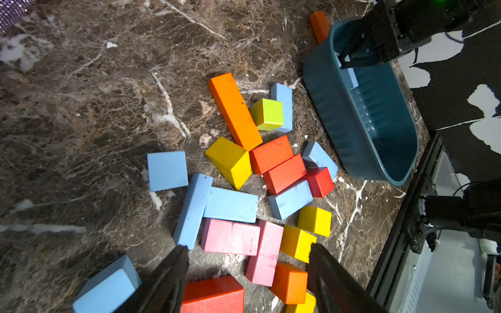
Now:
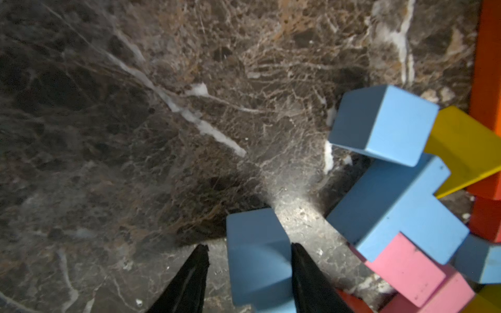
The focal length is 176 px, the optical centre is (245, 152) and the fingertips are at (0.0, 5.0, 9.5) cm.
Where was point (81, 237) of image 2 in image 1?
out of view
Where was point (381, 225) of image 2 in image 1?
[186, 225]
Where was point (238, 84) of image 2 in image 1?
[60, 186]
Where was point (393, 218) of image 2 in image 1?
[192, 216]
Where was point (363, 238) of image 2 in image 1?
[179, 237]
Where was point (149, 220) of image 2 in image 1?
out of view
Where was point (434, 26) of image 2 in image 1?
[187, 104]
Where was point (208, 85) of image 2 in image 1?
[31, 198]
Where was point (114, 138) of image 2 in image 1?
out of view
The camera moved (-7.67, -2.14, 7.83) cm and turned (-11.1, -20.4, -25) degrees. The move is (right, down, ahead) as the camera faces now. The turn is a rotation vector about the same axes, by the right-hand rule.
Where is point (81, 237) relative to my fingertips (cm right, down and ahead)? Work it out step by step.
In image 1: out of view, so can't triangulate
Depth ≈ 9.7 cm
Right of the camera ≈ -9.1 cm
Down from the camera ≈ 4.5 cm
Offset = (right, down, depth) − fingertips = (-9.1, 4.5, 9.7) − (0.0, 5.0, 9.5) = (-9.1, -0.5, 0.2) cm
Would closing now pinch that exact spot? no
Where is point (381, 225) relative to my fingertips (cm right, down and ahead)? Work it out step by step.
In image 1: (186, 225)
Lens distortion: small
Corrected for the turn = (186, 225) rotated by (11.1, 20.4, 25) degrees = (235, 170)
Disparity in x = 235 − 381 = -146 px
Pixels from centre = 235 − 245 = -10 px
Depth = (focal length × move right − pixels from centre × move ahead) ÷ disparity = (176 × (-7.67) − (-10) × 7.83) ÷ (-146) = (-1349.92 − (-78.3)) ÷ (-146) = -1271.62 ÷ (-146) = 8.7 cm
Right of the camera ≈ 6.8 cm
Down from the camera ≈ 3.4 cm
Offset = (right, down, depth) − fingertips = (6.8, 3.4, 8.7) − (0.0, 5.0, 9.5) = (6.8, -1.6, -0.8) cm
Would closing now pinch that exact spot? no
